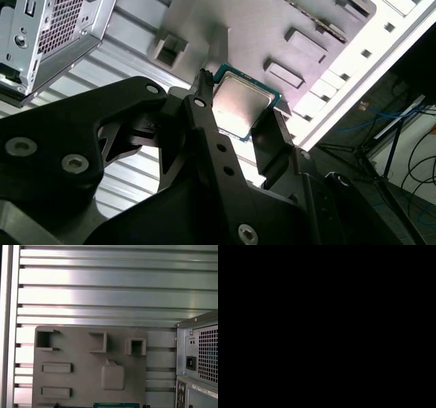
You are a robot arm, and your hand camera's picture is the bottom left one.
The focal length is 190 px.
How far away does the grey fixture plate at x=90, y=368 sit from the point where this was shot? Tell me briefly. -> Roughly 37 centimetres from the viewpoint.
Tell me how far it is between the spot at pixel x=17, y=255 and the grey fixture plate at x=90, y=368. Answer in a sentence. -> They're about 27 centimetres apart.
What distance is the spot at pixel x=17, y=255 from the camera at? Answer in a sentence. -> It's roughly 40 centimetres from the lens.
